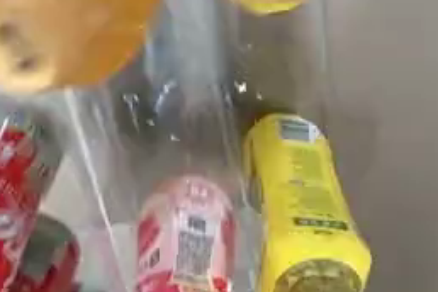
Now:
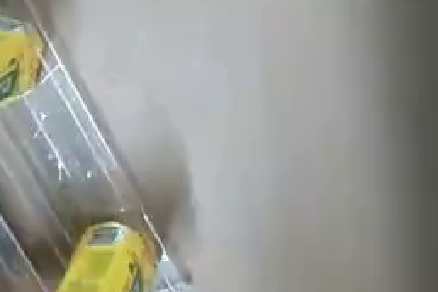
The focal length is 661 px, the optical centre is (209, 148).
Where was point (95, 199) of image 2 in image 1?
[282, 87]
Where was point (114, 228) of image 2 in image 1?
[303, 124]
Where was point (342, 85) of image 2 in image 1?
out of view
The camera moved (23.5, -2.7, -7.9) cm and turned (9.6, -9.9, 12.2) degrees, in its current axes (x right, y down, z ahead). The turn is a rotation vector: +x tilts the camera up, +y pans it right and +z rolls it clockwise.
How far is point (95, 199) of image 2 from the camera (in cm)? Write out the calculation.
Same point in image 1: (282, 87)
Lens distortion: small
Corrected for the turn = (282, 87) rotated by (-9.6, 9.9, -12.2) degrees = (397, 170)
Parallax in x = 397 - 95 = 302 px
Pixels from centre = 397 - 209 = 188 px
Depth = (focal length × move right - pixels from centre × move ahead) / parallax = (661 × 23.5 - 188 × (-7.9)) / 302 = (15533.5 - (-1485.2)) / 302 = 17018.7 / 302 = 56.4 cm
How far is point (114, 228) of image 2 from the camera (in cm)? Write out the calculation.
Same point in image 1: (303, 124)
Lens distortion: small
Corrected for the turn = (303, 124) rotated by (-9.6, 9.9, -12.2) degrees = (428, 203)
Parallax in x = 428 - 114 = 314 px
Pixels from centre = 428 - 209 = 219 px
Depth = (focal length × move right - pixels from centre × move ahead) / parallax = (661 × 23.5 - 219 × (-7.9)) / 314 = (15533.5 - (-1730.1)) / 314 = 17263.6 / 314 = 55.0 cm
